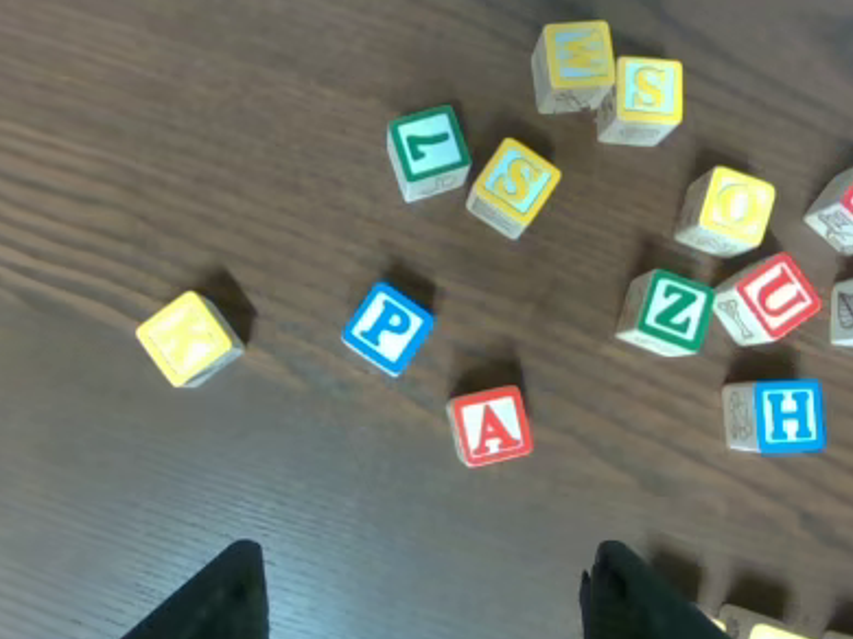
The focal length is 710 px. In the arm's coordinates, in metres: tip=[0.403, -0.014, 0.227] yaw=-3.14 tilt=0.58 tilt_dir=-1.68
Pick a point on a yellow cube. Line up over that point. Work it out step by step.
Yellow cube: pixel (189, 340)
Spot straight below the gripper: (380, 466)
Offset right in the picture ≈ -0.082 m
Offset up in the picture ≈ 0.054 m
Picture right, in the arm's axes = (cos(yaw), sin(yaw)) = (cos(-3.14), sin(-3.14)) = (-1.000, -0.002)
Picture up, in the arm's axes = (-sin(yaw), cos(yaw)) = (0.002, -1.000)
Move = offset right × picture right + offset up × picture up = -0.082 × (-1.000, -0.002) + 0.054 × (0.002, -1.000) = (0.082, -0.054) m
New position = tip + move = (0.403, -0.014) + (0.082, -0.054) = (0.485, -0.068) m
Distance to move = √(0.082² + (-0.054)²) = 0.098 m
Lined up already (within 0.02 m)? 0.098 ≥ 0.02, so no
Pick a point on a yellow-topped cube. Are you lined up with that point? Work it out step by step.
Yellow-topped cube: pixel (641, 110)
Spot straight below the gripper: (380, 466)
Offset right in the picture ≈ 0.114 m
Offset up in the picture ≈ 0.161 m
Picture right, in the arm's axes = (cos(yaw), sin(yaw)) = (cos(-3.14), sin(-3.14)) = (-1.000, -0.002)
Picture up, in the arm's axes = (-sin(yaw), cos(yaw)) = (0.002, -1.000)
Move = offset right × picture right + offset up × picture up = 0.114 × (-1.000, -0.002) + 0.161 × (0.002, -1.000) = (-0.114, -0.161) m
New position = tip + move = (0.403, -0.014) + (-0.114, -0.161) = (0.289, -0.175) m
Distance to move = √((-0.114)² + (-0.161)²) = 0.197 m
Lined up (within 0.02 m)? 0.197 ≥ 0.02, so no
